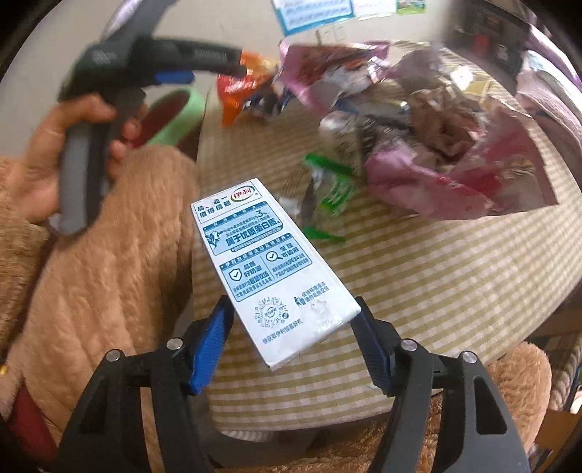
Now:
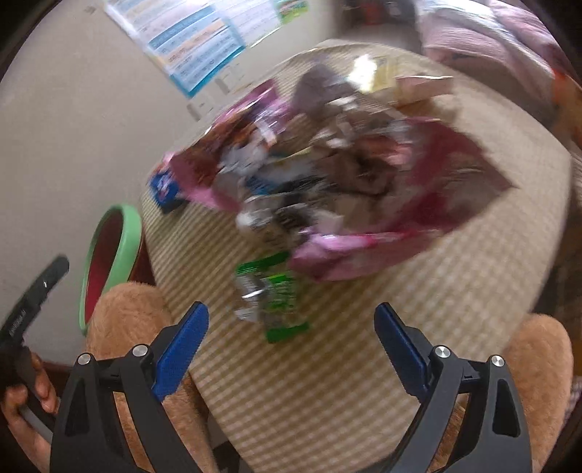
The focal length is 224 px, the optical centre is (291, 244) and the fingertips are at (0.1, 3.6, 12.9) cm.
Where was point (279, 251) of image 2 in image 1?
[345, 166]
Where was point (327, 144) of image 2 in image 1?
[426, 98]
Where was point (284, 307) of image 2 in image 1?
[333, 210]
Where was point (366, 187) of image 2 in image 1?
[442, 146]
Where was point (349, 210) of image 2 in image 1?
[422, 156]
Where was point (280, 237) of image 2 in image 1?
[353, 153]
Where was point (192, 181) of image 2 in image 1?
[295, 74]
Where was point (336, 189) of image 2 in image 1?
[416, 137]
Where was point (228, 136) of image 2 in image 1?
[340, 58]
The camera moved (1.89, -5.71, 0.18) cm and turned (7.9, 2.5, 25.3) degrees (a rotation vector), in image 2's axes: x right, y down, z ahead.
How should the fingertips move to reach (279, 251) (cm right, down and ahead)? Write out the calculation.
Same point in image 1: (345, 166)
Lens distortion: too large to triangulate
Depth ≈ 18.9 cm
Right of the camera = (x - centre x) * depth / focal length = (279 - 291) * 18.9 / 224 = -1.0 cm
Down from the camera = (y - centre y) * depth / focal length = (251 - 244) * 18.9 / 224 = 0.6 cm
Offset = (right, down, depth) - fingertips = (-1.0, 0.6, 18.9) - (0.1, 3.6, 12.9) = (-1.1, -3.0, 6.0) cm
If I closed now, would that point be between the fingertips? no
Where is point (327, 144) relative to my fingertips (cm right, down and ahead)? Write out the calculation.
Same point in image 1: (426, 98)
Lens distortion: too large to triangulate
Depth ≈ 13.9 cm
Right of the camera ≈ 2.4 cm
Down from the camera ≈ -6.8 cm
Offset = (right, down, depth) - fingertips = (2.4, -6.8, 13.9) - (0.1, 3.6, 12.9) = (2.3, -10.4, 1.0) cm
If I closed now, would that point be between the fingertips? no
